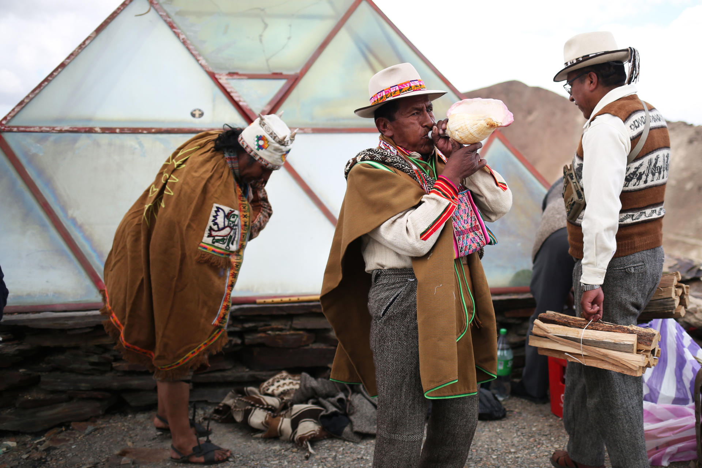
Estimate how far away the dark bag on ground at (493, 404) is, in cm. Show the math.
Edges: (483, 388), (483, 420)
Physical size ≈ 21.2 cm
Size in pixels = 420 − 388 = 32 px
Focal length ≈ 520 px
Distance from the camera = focal length × physical size ÷ size in pixels = 520 × 21.2 ÷ 32 = 344.5 cm
